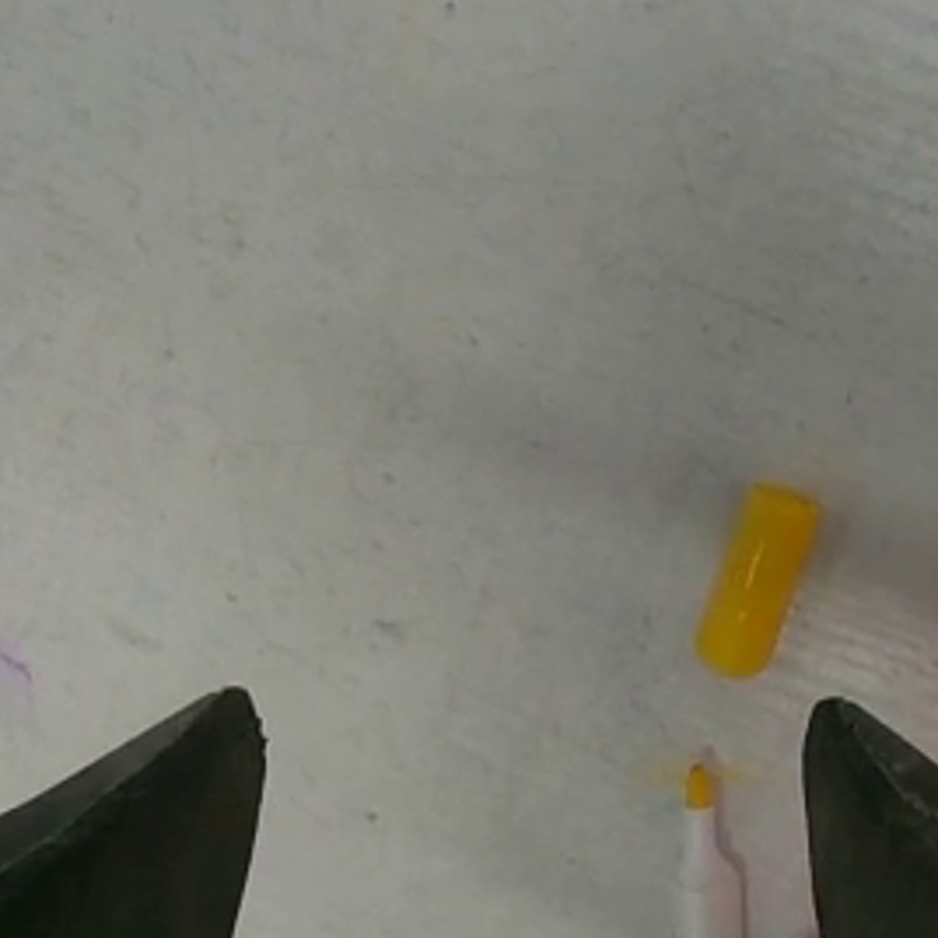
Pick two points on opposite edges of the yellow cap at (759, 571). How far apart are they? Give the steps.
True span: about 3.2 cm
Endpoints: (723, 674), (788, 492)
Apparent span = sqrt((788 - 723)^2 + (674 - 492)^2) = 193 px
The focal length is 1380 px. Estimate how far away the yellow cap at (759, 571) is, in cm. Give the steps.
Distance = focal length * true span / apparent span = 1380 * 3.2 / 193 = 22.9 cm
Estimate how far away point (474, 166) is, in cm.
23.2
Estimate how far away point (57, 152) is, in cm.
26.1
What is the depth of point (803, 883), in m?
0.239
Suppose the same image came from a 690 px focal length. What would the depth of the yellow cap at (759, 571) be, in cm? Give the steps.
Distance = focal length * true span / apparent span = 690 * 3.2 / 193 = 11.4 cm
